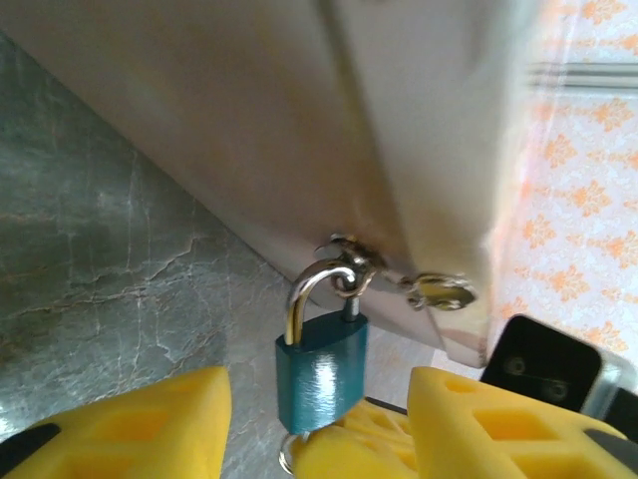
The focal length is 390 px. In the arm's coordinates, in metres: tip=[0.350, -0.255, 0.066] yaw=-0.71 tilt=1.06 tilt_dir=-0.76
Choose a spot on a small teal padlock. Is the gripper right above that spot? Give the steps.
Small teal padlock: pixel (321, 368)
Where the gripper would land: (307, 380)
Error right in the picture ≈ 0.002 m
Error up in the picture ≈ 0.003 m
Picture right, in the arm's axes = (cos(yaw), sin(yaw)) = (cos(-0.71), sin(-0.71)) = (0.758, -0.652)
Picture up, in the arm's axes = (-sin(yaw), cos(yaw)) = (0.652, 0.758)
Move = error right × picture right + error up × picture up = 0.002 × (0.758, -0.652) + 0.003 × (0.652, 0.758) = (0.003, 0.001) m
New position = tip + move = (0.350, -0.255) + (0.003, 0.001) = (0.353, -0.254) m
Length of the move = √(0.003² + 0.001²) = 0.003 m
Lined up (within 0.02 m)? 0.003 < 0.02, so yes
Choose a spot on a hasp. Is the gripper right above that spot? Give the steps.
Hasp: pixel (349, 261)
Where the gripper would land: (307, 380)
Error right in the picture ≈ 0.011 m
Error up in the picture ≈ 0.030 m
Picture right, in the arm's axes = (cos(yaw), sin(yaw)) = (cos(-0.71), sin(-0.71)) = (0.758, -0.652)
Picture up, in the arm's axes = (-sin(yaw), cos(yaw)) = (0.652, 0.758)
Move = error right × picture right + error up × picture up = 0.011 × (0.758, -0.652) + 0.030 × (0.652, 0.758) = (0.028, 0.016) m
New position = tip + move = (0.350, -0.255) + (0.028, 0.016) = (0.378, -0.239) m
Length of the move = √(0.028² + 0.016²) = 0.032 m
Lined up (within 0.02 m)? 0.032 ≥ 0.02, so no
